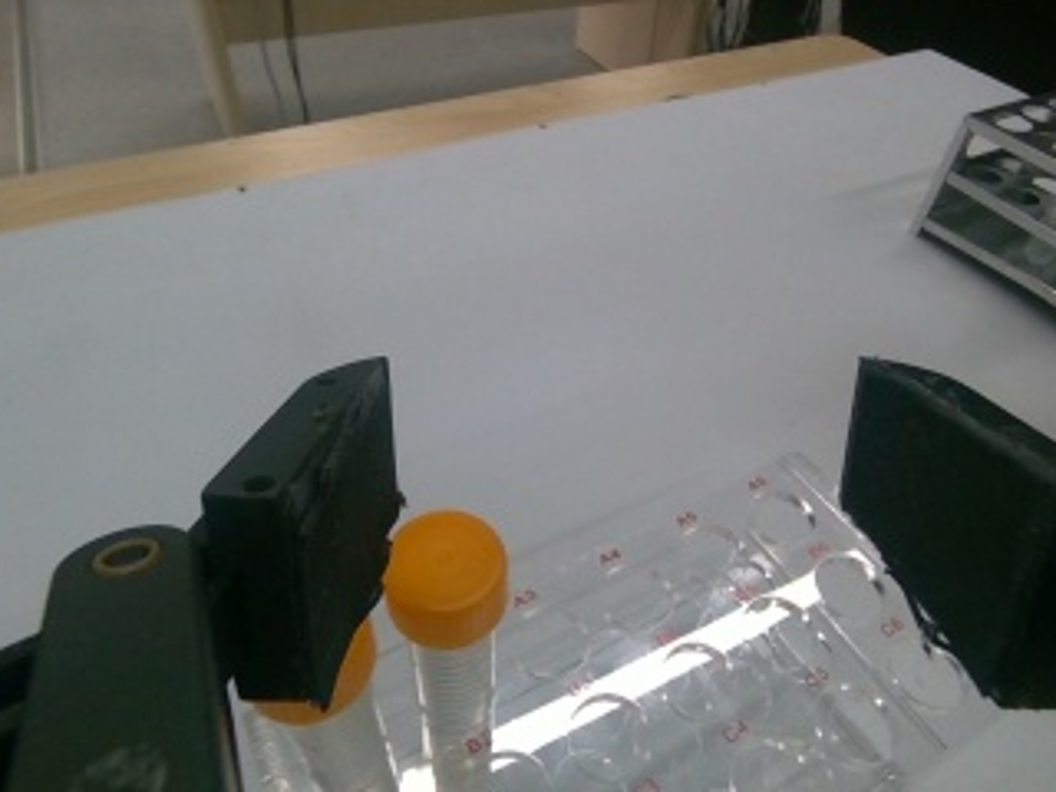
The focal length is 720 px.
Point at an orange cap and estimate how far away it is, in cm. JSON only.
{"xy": [447, 569], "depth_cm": 11.3}
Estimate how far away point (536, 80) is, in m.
2.106
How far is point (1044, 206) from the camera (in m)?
0.364
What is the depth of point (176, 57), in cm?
217.7
